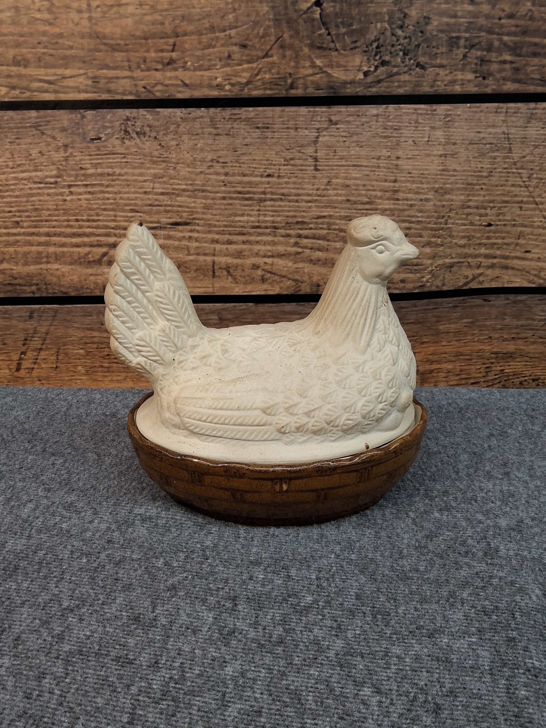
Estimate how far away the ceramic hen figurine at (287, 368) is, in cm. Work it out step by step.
Edge pixels: (111, 342), (410, 343)
Physical span ≈ 20.2 cm
Apparent span = sqrt((410 - 111)^2 + (343 - 342)^2) = 299 px
Focal length ≈ 530 px
Distance from the camera = focal length * physical span / apparent span = 530 * 20.2 / 299 = 35.8 cm
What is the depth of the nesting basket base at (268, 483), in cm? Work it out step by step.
Edge pixels: (127, 431), (421, 442)
Physical span ≈ 22.3 cm
Apparent span = sqrt((421 - 127)^2 + (442 - 431)^2) = 294 px
Distance from the camera = focal length * physical span / apparent span = 530 * 22.3 / 294 = 40.2 cm
